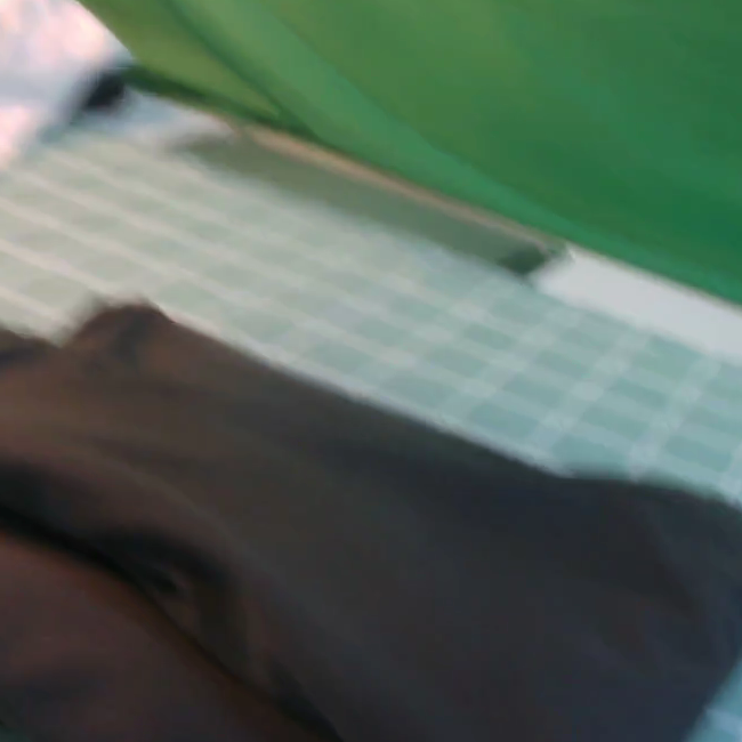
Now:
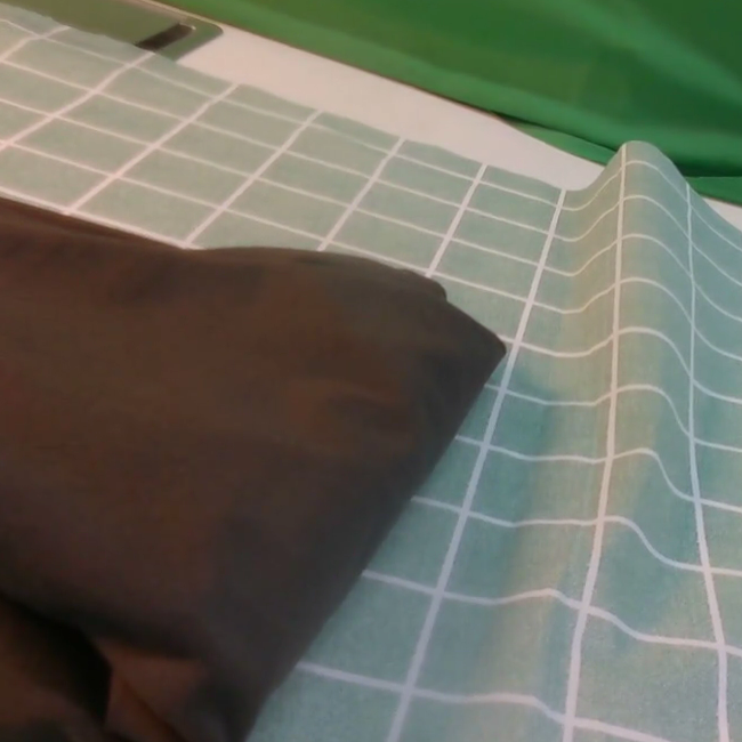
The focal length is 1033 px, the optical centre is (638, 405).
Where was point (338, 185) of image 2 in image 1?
[665, 400]
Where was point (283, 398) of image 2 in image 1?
[608, 616]
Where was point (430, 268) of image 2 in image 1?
[734, 482]
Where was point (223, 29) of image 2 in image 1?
[570, 253]
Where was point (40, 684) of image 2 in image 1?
out of view
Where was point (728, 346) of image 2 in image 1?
out of view
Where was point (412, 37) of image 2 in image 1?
[731, 260]
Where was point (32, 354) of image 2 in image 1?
[422, 564]
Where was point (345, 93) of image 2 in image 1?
[668, 309]
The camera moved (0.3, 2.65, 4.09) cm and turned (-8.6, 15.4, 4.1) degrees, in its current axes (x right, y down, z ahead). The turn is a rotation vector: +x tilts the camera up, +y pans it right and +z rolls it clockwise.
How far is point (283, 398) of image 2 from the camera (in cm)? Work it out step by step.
Same point in image 1: (608, 616)
Lens distortion: small
With the camera's turn undone = (608, 616) rotated by (8.6, -15.4, -4.1) degrees = (334, 475)
Shift in y = 475 - 398 = 77 px
Pixels from centre = 475 - 405 = 70 px
Depth = (focal length * move down - pixels from centre * move ahead) / shift = (1033 * 2.65 - 70 * 4.09) / 77 = (2737.45 - 286.3) / 77 = 2451.15 / 77 = 31.8 cm
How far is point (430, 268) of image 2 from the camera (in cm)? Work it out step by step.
Same point in image 1: (734, 482)
Lens distortion: small
With the camera's turn undone = (734, 482) rotated by (8.6, -15.4, -4.1) degrees = (454, 329)
Shift in y = 329 - 268 = 61 px
Pixels from centre = 329 - 405 = -76 px
Depth = (focal length * move down - pixels from centre * move ahead) / shift = (1033 * 2.65 - (-76) * 4.09) / 61 = (2737.45 - (-310.84)) / 61 = 3048.29 / 61 = 50.0 cm
